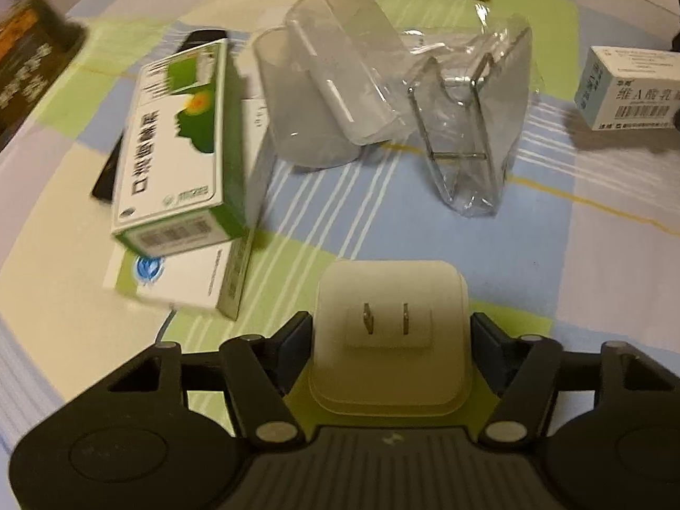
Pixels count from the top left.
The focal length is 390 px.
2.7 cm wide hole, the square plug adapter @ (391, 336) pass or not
No.
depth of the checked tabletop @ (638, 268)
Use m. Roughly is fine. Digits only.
0.18
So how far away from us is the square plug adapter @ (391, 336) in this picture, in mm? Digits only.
132
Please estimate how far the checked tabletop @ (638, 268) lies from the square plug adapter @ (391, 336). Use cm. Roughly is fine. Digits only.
14
